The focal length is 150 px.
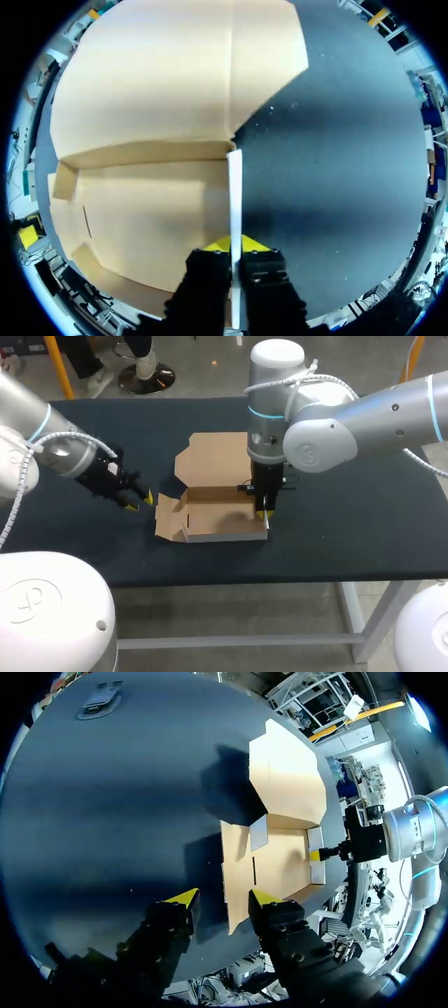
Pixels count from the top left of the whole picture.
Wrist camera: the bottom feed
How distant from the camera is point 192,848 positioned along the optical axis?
174 mm

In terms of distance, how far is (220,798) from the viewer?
0.204 m

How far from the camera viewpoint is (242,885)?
7.85 inches

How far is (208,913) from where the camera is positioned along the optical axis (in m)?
0.172

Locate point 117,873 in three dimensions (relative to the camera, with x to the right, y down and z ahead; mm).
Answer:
(-115, 40, 124)

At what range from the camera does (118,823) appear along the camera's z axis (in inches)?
5.18

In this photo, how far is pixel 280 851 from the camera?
253mm

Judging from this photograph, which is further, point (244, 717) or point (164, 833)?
point (244, 717)

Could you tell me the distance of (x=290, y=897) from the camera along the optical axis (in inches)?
9.75

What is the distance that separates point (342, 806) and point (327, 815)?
147.51 inches

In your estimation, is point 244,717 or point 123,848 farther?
point 244,717

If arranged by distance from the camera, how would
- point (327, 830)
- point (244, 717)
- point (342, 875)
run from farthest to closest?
point (342, 875), point (327, 830), point (244, 717)

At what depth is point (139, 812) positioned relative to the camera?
145 mm

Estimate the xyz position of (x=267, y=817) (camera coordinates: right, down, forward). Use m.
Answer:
(0.059, -0.026, 0.200)

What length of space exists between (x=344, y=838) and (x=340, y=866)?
16.8cm

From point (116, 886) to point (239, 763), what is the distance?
0.841 feet

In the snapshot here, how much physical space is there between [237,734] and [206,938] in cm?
35.5

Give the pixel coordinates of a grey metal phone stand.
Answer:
(99, 701)
